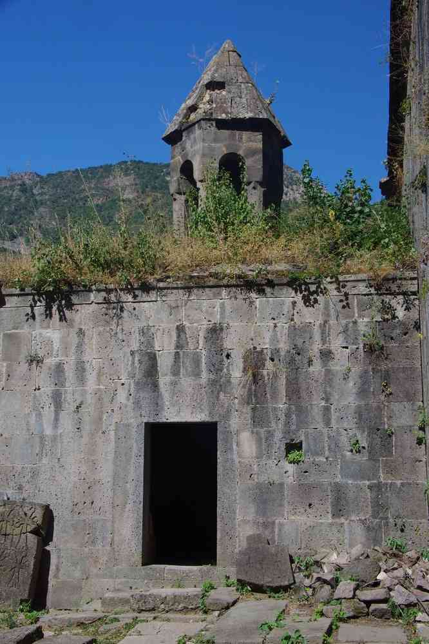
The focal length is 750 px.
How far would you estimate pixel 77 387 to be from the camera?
8.80 meters

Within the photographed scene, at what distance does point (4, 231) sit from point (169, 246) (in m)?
3.09

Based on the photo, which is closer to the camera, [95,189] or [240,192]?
[240,192]

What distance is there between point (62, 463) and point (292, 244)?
3.79 meters

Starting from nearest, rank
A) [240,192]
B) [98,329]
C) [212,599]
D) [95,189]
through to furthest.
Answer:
[212,599], [98,329], [240,192], [95,189]

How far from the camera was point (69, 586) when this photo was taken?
27.5ft

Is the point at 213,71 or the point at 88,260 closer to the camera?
the point at 88,260

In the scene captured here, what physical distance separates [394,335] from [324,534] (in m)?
2.29

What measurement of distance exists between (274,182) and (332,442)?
4.99 meters

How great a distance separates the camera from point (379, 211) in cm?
991

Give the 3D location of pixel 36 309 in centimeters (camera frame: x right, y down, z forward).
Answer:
(-218, -16, 911)

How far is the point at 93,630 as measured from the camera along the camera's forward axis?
7.26 m

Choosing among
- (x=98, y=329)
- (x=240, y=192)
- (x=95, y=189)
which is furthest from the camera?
(x=95, y=189)

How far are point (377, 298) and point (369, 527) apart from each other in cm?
250

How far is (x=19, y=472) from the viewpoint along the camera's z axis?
8.77 meters

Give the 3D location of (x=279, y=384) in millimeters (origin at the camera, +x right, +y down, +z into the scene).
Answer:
(728, 703, 8391)

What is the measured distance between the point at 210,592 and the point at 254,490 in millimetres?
1157

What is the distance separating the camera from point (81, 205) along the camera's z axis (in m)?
39.2

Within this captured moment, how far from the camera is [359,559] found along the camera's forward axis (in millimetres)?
7668

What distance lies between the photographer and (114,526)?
8.42 metres

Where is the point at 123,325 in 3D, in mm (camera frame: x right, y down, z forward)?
(-1072, 38, 8836)

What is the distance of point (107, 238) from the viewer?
9352mm

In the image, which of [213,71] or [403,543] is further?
[213,71]
